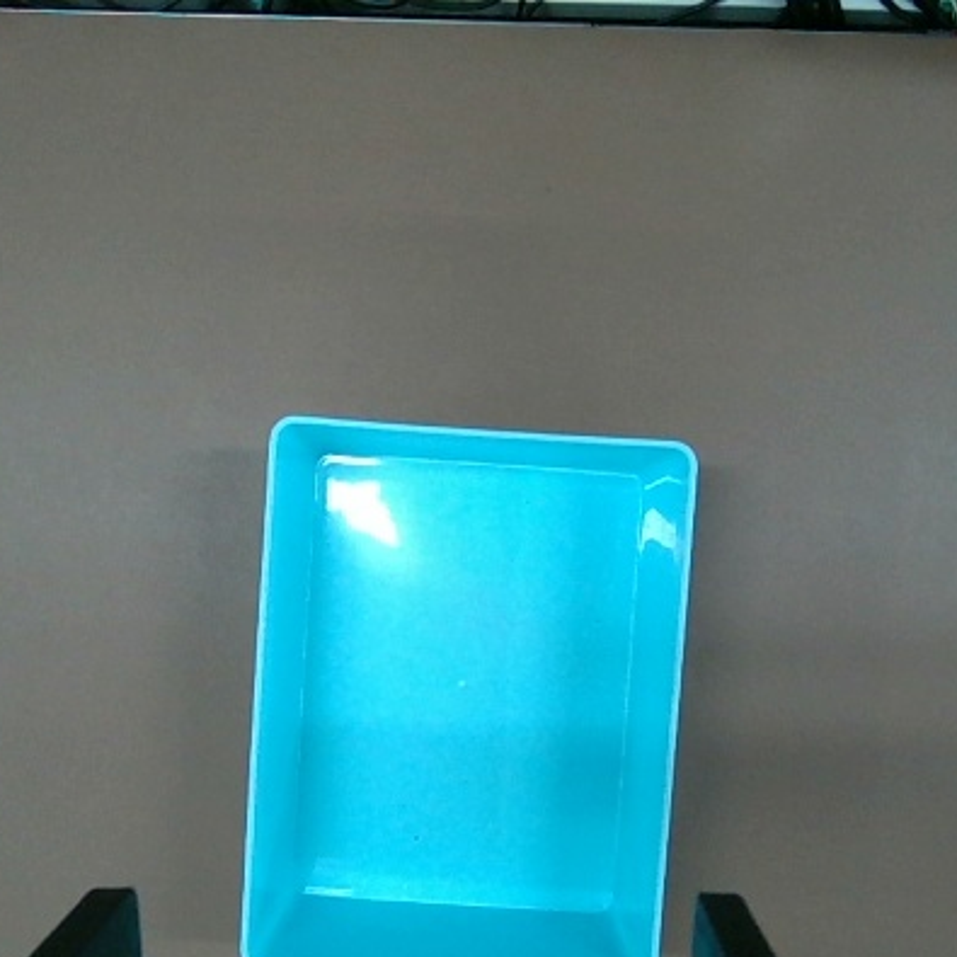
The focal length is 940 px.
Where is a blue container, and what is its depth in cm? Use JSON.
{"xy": [476, 592], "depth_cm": 63.6}
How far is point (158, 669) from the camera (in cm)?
63.4
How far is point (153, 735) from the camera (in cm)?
63.5
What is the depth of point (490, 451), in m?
0.586
